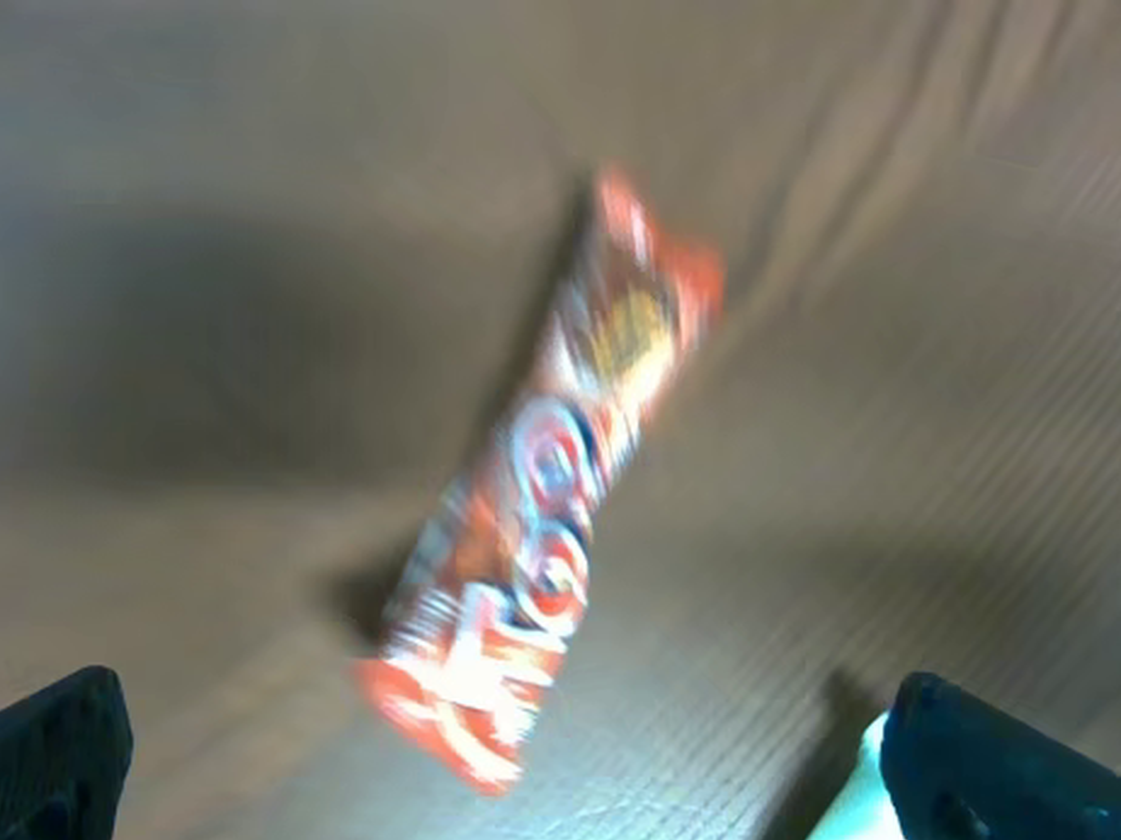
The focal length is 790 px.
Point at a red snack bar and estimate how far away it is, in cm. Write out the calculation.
Location: (544, 486)
Opposite edges: (428, 748), (654, 222)
Apparent size = √((654 − 428)² + (748 − 222)²) = 572 px
True size ≈ 17.7 cm
Depth = focal length × true size ÷ apparent size = 790 × 17.7 ÷ 572 = 24.4 cm
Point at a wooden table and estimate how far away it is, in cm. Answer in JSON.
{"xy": [83, 292], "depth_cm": 23.6}
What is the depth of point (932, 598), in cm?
24.8
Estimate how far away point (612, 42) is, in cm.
27.3
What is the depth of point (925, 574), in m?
0.249
